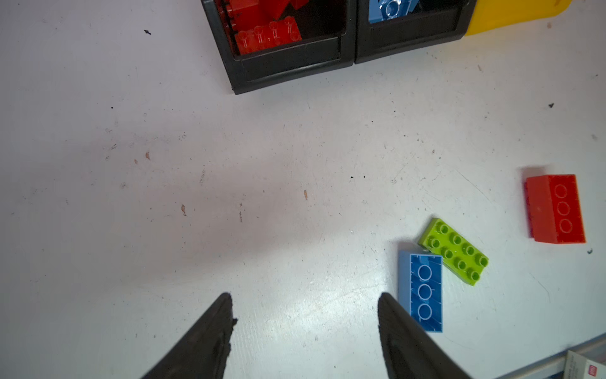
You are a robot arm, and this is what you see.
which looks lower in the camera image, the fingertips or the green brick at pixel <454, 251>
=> the fingertips
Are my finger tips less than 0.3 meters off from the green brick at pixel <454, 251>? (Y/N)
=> Y
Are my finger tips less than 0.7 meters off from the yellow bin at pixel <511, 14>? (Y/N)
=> Y
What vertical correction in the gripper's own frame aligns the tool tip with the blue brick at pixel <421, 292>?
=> 0.086 meters down
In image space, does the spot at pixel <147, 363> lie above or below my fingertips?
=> below
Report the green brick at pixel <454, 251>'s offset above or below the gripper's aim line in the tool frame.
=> 0.061 meters down
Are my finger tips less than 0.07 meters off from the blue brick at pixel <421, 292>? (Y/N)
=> N
